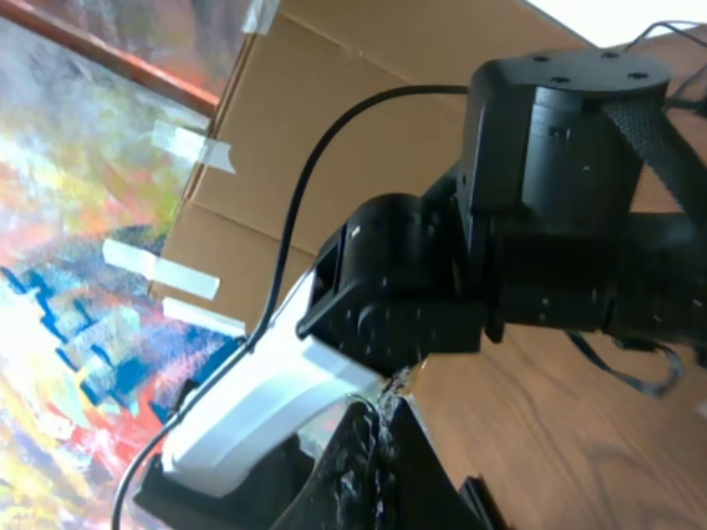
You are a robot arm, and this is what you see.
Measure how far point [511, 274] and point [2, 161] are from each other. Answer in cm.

100.2 cm

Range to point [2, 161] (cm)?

Maybe 88.2 cm.

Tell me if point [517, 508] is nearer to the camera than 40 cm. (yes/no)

no

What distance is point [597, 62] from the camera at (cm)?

Roughly 18.3 cm from the viewpoint.

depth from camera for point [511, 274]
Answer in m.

Its depth is about 0.203 m.

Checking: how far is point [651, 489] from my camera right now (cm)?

Close to 46.9 cm.

